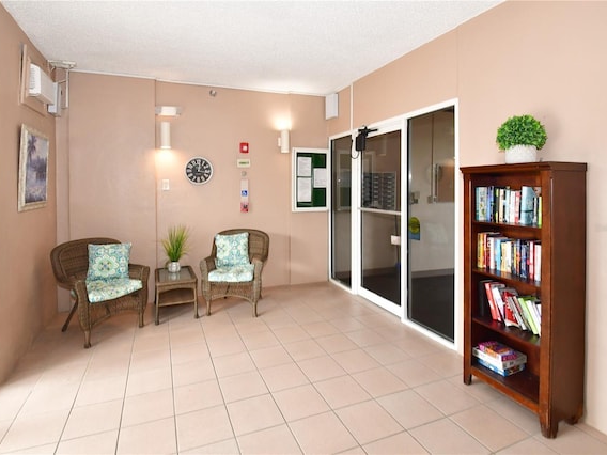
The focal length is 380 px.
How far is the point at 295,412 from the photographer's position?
8.28 feet

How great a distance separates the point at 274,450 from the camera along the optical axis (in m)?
2.16

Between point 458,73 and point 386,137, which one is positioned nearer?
point 458,73

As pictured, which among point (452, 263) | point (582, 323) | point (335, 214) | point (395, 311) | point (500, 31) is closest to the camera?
point (582, 323)

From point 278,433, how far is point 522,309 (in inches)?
70.5

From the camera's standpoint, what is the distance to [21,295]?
3310 millimetres

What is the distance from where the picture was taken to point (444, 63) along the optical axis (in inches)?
139

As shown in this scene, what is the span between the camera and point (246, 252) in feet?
15.9

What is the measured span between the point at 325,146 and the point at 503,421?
4.21 meters

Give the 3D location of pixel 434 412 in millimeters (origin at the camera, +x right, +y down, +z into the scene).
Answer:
(861, 1222, 2546)

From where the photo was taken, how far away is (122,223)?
470 cm

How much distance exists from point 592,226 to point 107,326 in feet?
14.3

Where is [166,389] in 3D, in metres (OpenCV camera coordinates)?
(-1.02, 1.20, 2.80)

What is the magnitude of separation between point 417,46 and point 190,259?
3676 mm

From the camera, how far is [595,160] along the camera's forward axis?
2.36 meters

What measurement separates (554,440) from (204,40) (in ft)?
13.4

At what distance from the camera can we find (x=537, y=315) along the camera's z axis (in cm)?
251

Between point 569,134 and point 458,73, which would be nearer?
point 569,134

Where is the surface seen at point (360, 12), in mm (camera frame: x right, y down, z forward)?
(457, -1730, 3084)

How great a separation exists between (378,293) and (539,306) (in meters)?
2.46

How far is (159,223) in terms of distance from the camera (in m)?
4.92

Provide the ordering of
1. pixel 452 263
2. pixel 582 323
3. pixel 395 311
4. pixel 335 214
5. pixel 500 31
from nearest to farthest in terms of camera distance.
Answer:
pixel 582 323 → pixel 500 31 → pixel 452 263 → pixel 395 311 → pixel 335 214

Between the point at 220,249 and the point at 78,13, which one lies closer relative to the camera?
the point at 78,13
